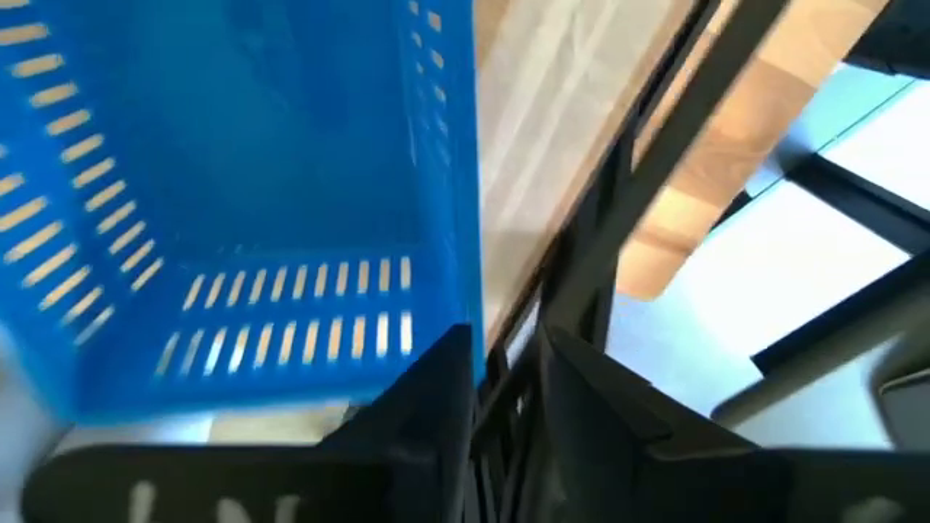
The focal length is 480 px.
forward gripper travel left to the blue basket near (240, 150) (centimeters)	17.3
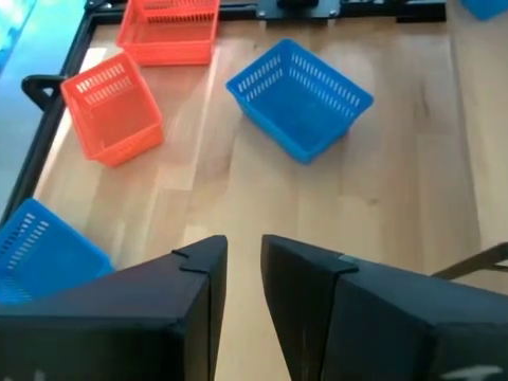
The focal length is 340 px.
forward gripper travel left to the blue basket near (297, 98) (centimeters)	42.3
